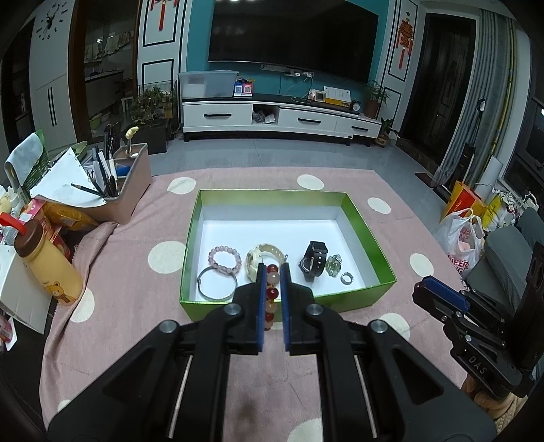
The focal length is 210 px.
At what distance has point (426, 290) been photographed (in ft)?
0.44

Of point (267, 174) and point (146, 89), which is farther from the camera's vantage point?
point (146, 89)

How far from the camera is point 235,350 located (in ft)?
0.21

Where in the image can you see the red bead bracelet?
(272,299)

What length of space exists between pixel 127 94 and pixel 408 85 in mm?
4377

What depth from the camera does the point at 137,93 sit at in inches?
57.39

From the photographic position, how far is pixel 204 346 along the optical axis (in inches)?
2.15

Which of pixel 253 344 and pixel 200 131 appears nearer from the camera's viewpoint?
pixel 253 344

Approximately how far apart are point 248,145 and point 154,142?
0.81 meters

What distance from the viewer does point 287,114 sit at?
173.1cm

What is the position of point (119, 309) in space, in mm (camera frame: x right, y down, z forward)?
(-226, 140, 226)

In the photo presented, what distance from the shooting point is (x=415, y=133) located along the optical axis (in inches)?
93.64

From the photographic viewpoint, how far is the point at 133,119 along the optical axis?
141.9cm

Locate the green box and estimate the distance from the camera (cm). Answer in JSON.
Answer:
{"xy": [362, 239], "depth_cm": 33.2}

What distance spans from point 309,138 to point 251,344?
2.12 metres

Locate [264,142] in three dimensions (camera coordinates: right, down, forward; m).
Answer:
(-0.066, -0.663, 1.827)

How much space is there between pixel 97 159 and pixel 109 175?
47mm

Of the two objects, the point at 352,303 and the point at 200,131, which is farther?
the point at 200,131

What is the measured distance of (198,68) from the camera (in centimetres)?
151.5
